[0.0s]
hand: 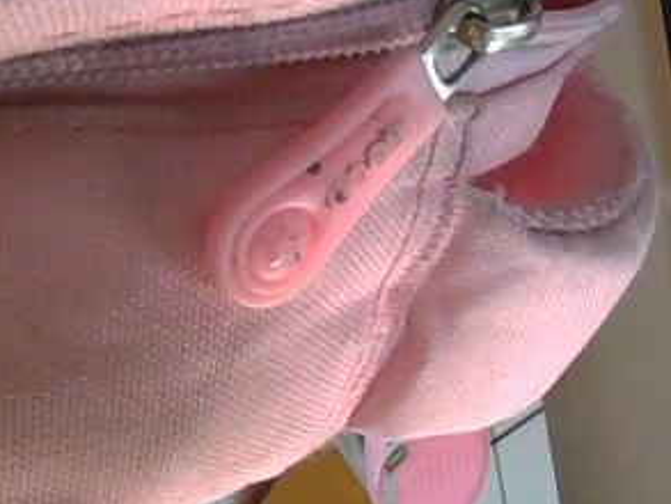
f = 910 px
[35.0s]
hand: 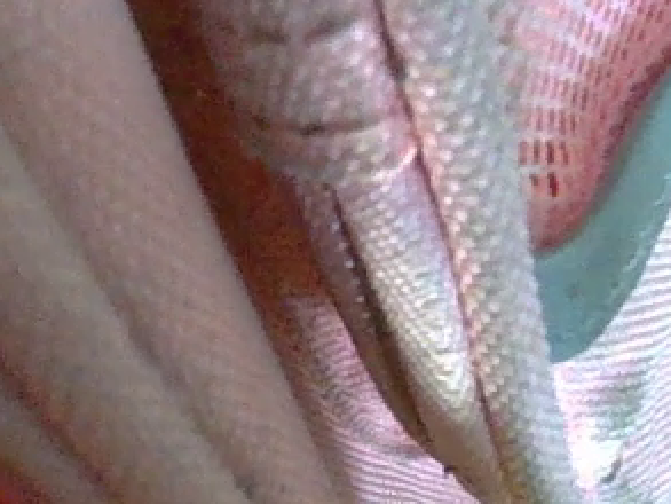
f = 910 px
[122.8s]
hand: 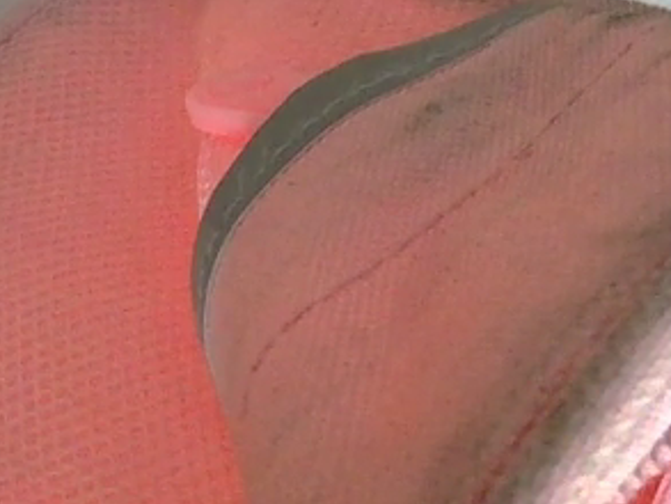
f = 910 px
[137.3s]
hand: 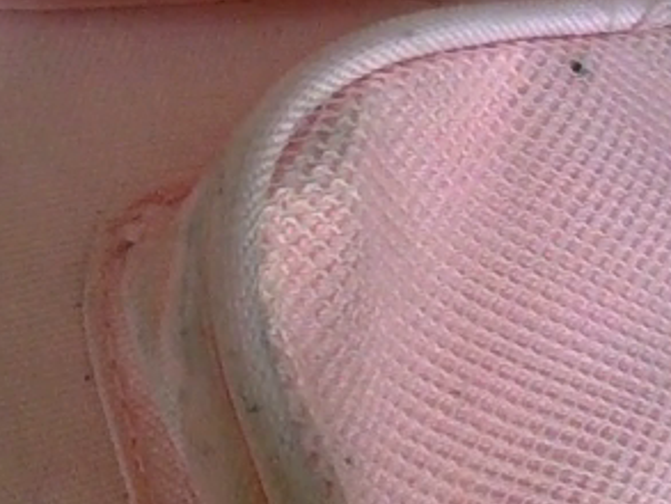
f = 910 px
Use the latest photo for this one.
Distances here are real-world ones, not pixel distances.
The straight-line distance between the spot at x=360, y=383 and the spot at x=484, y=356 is 2 centimetres.
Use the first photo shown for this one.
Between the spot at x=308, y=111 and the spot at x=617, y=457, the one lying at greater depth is the spot at x=617, y=457.
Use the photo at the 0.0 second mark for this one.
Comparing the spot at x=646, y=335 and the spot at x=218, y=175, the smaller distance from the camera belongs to the spot at x=218, y=175.
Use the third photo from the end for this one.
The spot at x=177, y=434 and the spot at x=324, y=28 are 3 centimetres apart.
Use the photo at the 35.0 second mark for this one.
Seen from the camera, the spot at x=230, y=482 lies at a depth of 7 centimetres.
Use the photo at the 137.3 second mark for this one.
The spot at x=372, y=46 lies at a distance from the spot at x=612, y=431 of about 5 centimetres.
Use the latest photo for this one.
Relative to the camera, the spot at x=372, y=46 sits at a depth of 10 centimetres.
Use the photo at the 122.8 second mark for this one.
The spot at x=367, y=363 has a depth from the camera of 8 centimetres.
